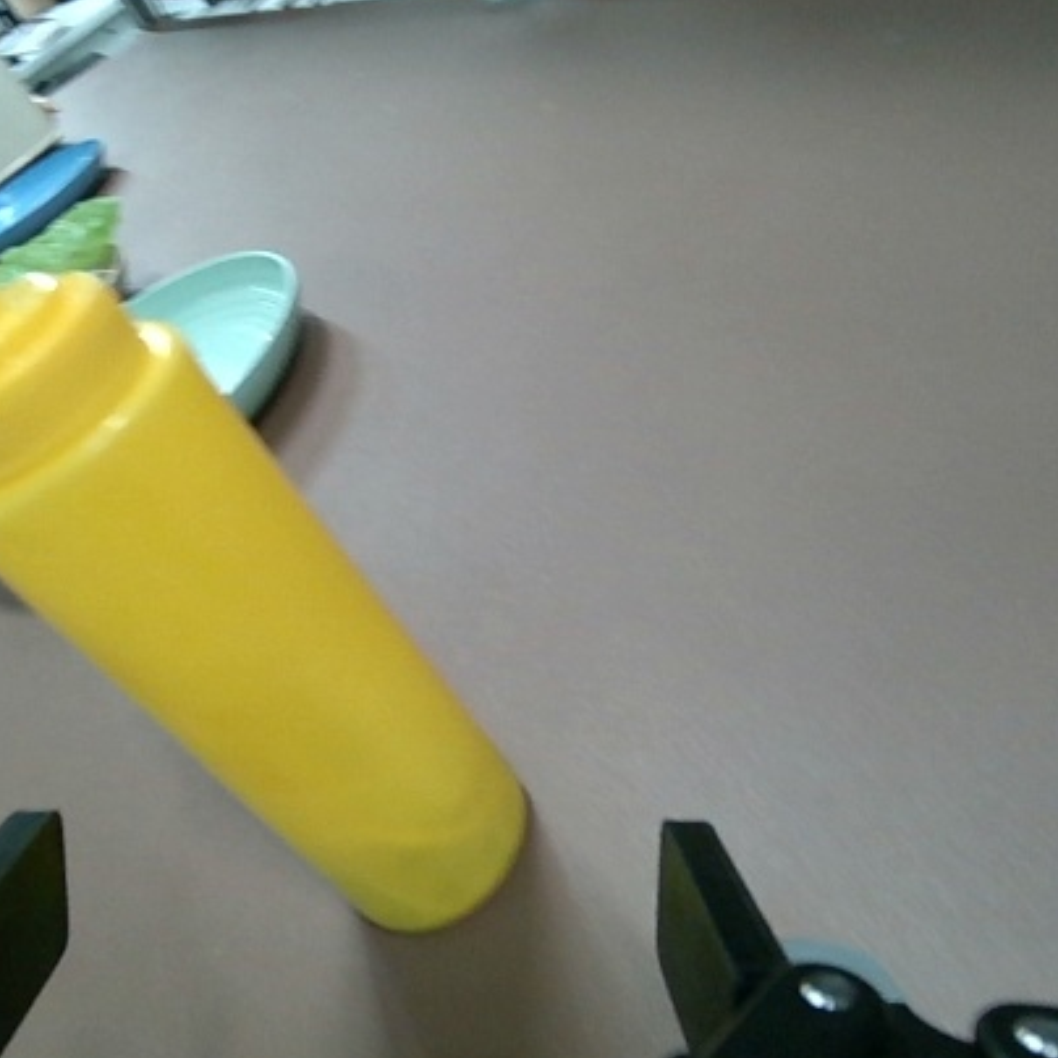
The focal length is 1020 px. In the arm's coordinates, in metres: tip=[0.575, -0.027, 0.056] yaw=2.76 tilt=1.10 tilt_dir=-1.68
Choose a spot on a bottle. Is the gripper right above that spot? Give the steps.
Bottle: pixel (208, 601)
Where the gripper would land: (531, 992)
Gap right in the picture ≈ -0.005 m
Gap up in the picture ≈ 0.021 m
Picture right, in the arm's axes = (cos(yaw), sin(yaw)) = (cos(2.76), sin(2.76)) = (-0.928, 0.372)
Picture up, in the arm's axes = (-sin(yaw), cos(yaw)) = (-0.372, -0.928)
Move = gap right × picture right + gap up × picture up = -0.005 × (-0.928, 0.372) + 0.021 × (-0.372, -0.928) = (-0.003, -0.021) m
Target = tip + move = (0.575, -0.027) + (-0.003, -0.021) = (0.572, -0.048) m
Distance to move = √((-0.003)² + (-0.021)²) = 0.021 m
Lined up (within 0.02 m)? 0.021 ≥ 0.02, so no
